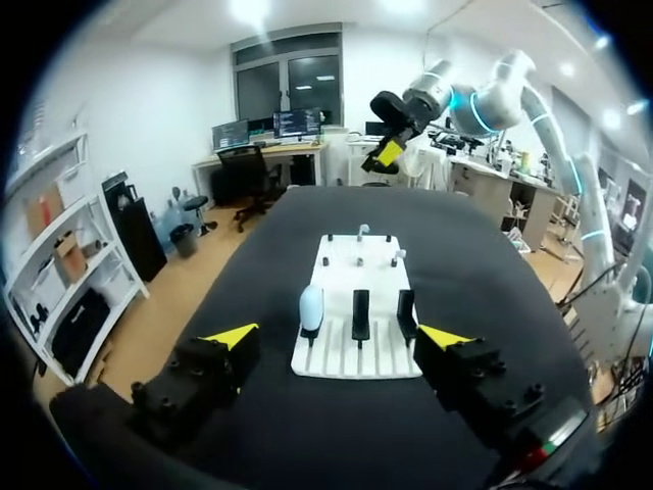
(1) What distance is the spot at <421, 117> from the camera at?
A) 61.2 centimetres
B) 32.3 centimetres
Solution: B
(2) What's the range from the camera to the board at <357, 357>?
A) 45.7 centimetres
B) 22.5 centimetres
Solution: B
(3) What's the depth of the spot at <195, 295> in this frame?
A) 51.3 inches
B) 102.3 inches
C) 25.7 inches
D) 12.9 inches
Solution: A
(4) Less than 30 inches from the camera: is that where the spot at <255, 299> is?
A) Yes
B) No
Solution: A
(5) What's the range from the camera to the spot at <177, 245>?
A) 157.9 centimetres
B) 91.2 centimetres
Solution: A
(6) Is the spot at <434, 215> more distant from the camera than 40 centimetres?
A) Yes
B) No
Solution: A
